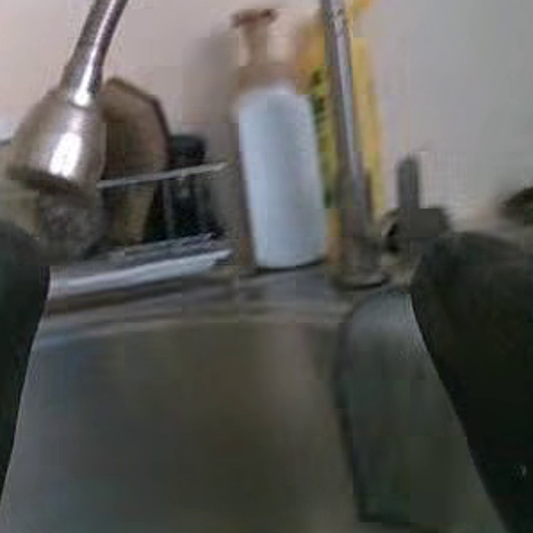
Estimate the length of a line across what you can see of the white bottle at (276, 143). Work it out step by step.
Real size ≈ 19.6 cm
Edge pixels: (257, 9), (294, 266)
Size in the image = sqrt((294 - 257)^2 + (266 - 9)^2) = 260 px
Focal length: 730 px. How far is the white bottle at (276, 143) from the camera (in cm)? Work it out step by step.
Distance = focal length * real size / size in the image = 730 * 19.6 / 260 = 55.0 cm
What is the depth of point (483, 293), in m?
0.084
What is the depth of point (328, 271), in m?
0.525
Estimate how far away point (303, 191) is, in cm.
54.5
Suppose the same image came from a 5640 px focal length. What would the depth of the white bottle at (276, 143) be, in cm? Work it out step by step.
Distance = focal length * real size / size in the image = 5640 * 19.6 / 260 = 425.2 cm
